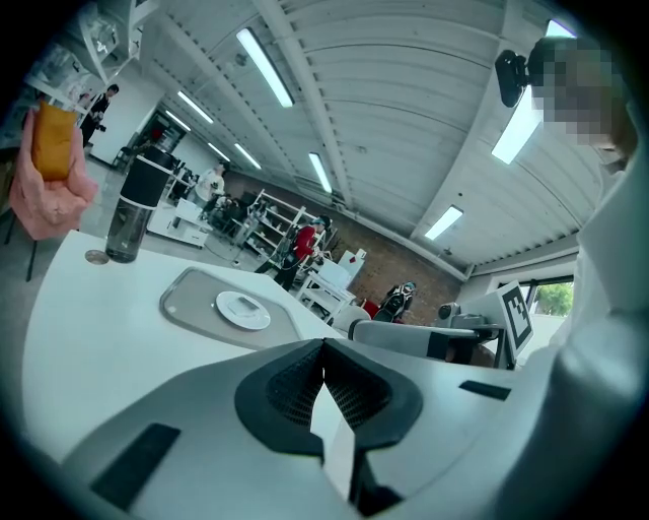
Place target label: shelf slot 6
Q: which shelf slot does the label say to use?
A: Slot 6
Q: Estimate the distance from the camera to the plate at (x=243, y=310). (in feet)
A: 1.2 ft
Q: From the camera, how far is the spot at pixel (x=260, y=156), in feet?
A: 14.4 ft
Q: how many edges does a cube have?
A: 12 edges
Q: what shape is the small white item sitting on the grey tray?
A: Round, like a disc
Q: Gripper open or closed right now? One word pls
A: Closed
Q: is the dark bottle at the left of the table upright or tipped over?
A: The bottle is standing upright.
